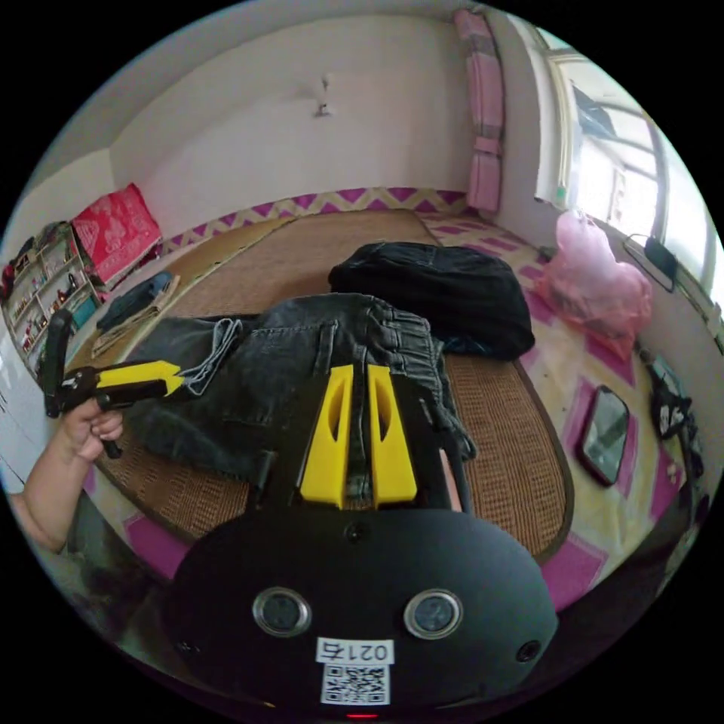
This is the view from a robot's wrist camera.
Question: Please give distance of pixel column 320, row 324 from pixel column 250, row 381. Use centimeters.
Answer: 15.1 cm

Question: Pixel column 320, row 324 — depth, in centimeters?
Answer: 36.2 cm

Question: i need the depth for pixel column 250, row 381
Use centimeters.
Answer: 30.6 cm

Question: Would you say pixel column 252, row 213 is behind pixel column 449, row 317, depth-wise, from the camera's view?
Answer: yes

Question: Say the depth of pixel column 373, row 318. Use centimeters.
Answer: 35.4 cm

